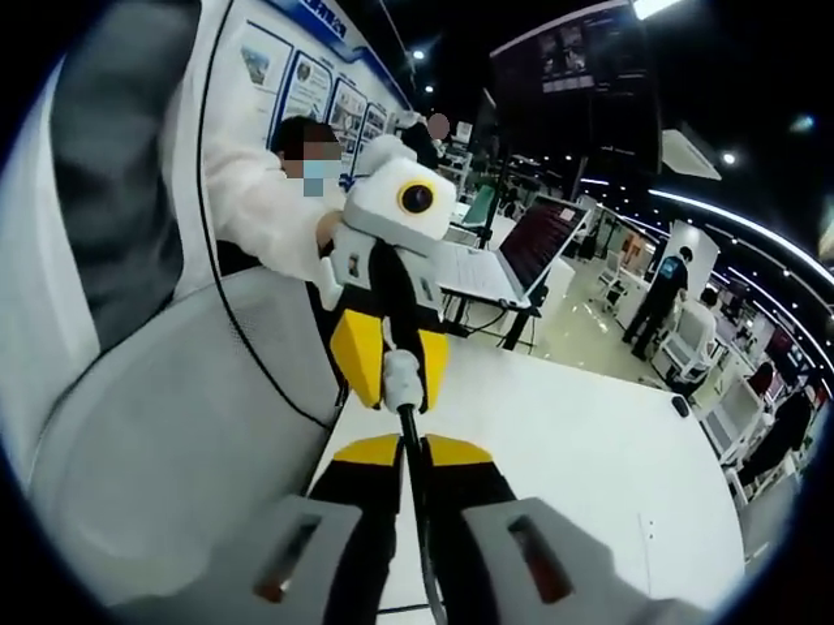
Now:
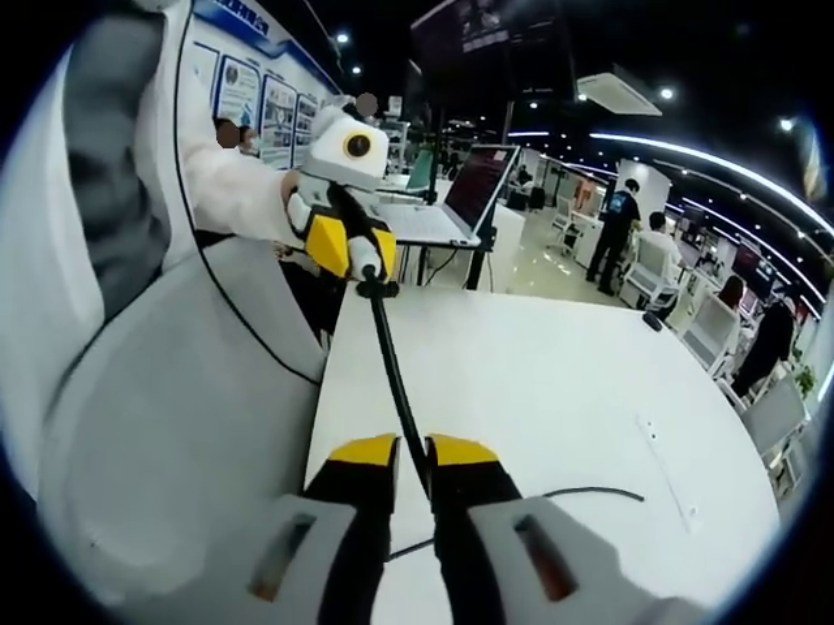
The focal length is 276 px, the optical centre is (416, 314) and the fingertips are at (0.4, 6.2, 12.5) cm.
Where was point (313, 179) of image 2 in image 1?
[354, 233]
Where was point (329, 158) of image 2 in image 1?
[377, 209]
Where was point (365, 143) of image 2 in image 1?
[426, 197]
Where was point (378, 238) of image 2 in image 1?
[424, 347]
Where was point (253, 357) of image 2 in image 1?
[262, 398]
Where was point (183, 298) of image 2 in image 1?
[193, 332]
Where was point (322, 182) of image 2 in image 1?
[366, 240]
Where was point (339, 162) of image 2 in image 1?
[390, 215]
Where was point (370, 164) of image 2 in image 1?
[430, 222]
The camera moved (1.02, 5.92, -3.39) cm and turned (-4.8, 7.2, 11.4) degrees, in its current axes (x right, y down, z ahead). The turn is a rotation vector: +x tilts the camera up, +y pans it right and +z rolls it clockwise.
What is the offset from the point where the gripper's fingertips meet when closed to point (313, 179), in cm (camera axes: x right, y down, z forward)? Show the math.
In image 1: (354, 233)
Lens distortion: too large to triangulate
Depth ≈ 21.1 cm
Right of the camera ≈ -9.1 cm
Down from the camera ≈ -12.0 cm
Offset = (right, down, depth) − fingertips = (-9.1, -12.0, 21.1) − (0.4, 6.2, 12.5) = (-9.5, -18.2, 8.6) cm
Would closing now pinch that exact spot? no
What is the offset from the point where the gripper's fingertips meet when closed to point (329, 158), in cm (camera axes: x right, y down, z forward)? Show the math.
In image 1: (377, 209)
Lens distortion: too large to triangulate
Depth ≈ 20.1 cm
Right of the camera ≈ -7.5 cm
Down from the camera ≈ -13.5 cm
Offset = (right, down, depth) − fingertips = (-7.5, -13.5, 20.1) − (0.4, 6.2, 12.5) = (-7.9, -19.7, 7.6) cm
Would closing now pinch that exact spot? no
